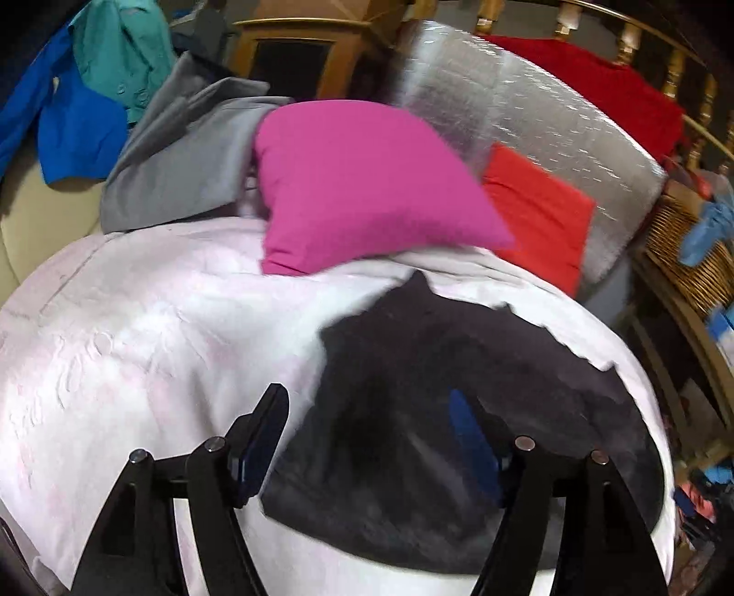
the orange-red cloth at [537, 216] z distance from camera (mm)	655
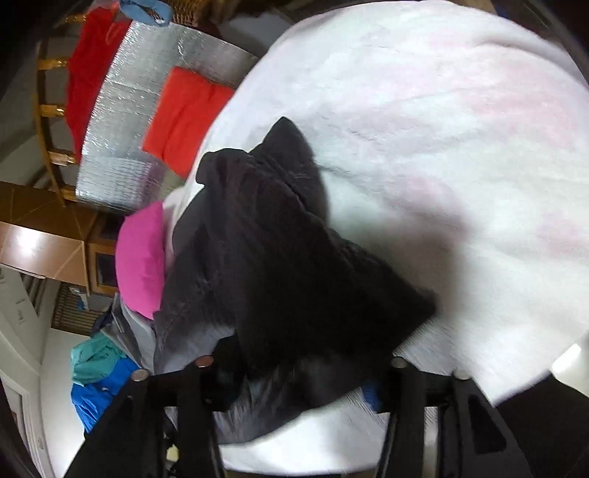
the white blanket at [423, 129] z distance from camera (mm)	111
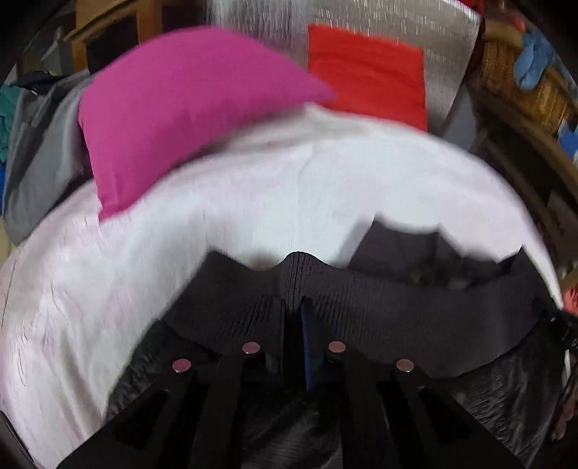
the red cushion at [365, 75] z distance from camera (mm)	470
